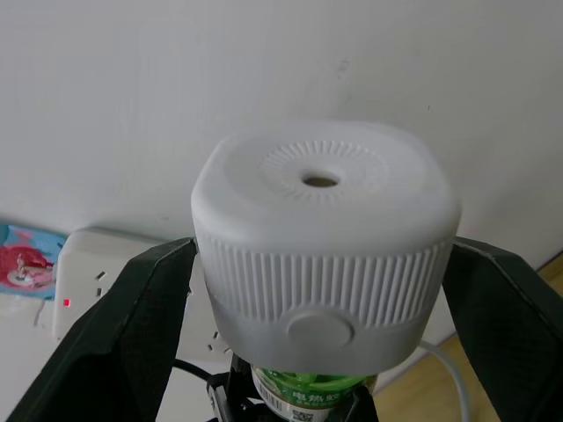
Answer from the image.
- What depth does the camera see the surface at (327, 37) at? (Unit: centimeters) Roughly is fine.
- Roughly 20 cm
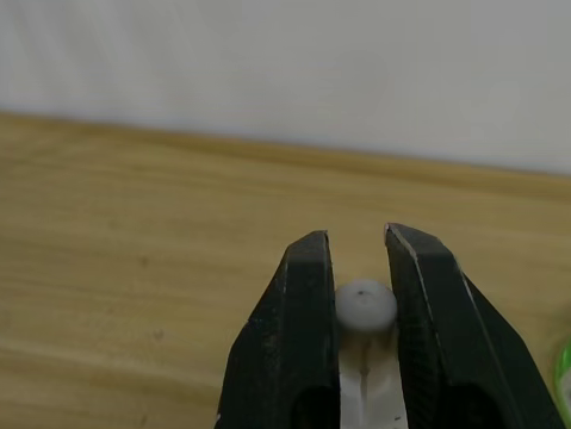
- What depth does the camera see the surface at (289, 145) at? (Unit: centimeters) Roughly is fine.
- Roughly 23 cm
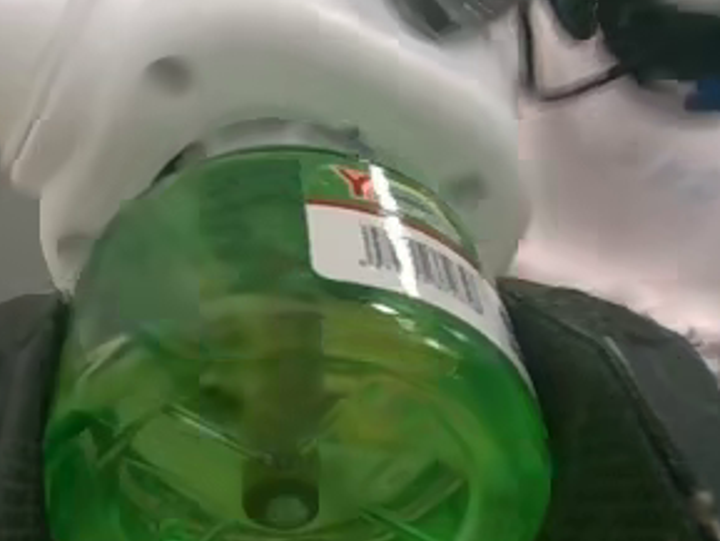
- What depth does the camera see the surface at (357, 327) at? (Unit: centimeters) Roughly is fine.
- Roughly 7 cm
